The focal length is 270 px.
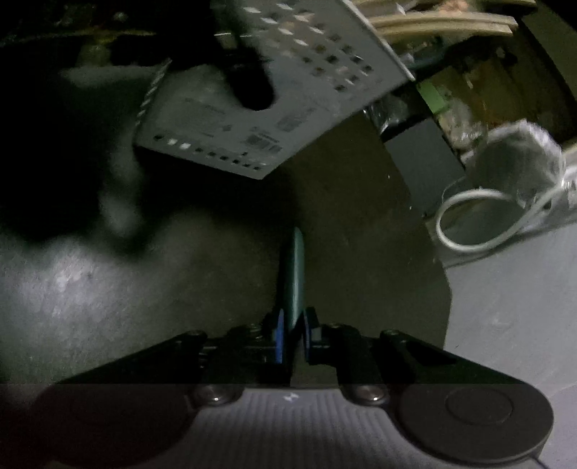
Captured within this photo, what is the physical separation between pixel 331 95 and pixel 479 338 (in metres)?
0.465

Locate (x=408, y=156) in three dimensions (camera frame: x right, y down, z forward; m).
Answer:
(0.517, -0.430, 1.073)

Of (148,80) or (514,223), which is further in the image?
(514,223)

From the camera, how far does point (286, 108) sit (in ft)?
0.435

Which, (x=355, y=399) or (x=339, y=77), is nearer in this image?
(x=355, y=399)

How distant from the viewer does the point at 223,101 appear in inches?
4.65

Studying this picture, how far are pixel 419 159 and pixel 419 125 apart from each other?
0.529 ft

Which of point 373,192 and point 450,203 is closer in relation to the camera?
point 373,192

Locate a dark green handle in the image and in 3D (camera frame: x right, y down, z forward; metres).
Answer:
(294, 274), at (0.001, 0.014, 0.167)

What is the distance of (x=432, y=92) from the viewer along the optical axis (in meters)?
1.482

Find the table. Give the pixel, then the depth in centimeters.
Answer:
(353,224), 29.2 centimeters

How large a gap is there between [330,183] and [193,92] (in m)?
0.204

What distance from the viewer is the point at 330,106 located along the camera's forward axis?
0.135 metres

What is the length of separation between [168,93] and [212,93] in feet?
0.074

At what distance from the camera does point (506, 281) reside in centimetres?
46.3

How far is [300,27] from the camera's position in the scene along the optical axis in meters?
0.084

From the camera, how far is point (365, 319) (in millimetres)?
243

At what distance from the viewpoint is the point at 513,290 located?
41.7 centimetres

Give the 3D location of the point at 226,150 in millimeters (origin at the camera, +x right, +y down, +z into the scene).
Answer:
(-42, -64, 157)
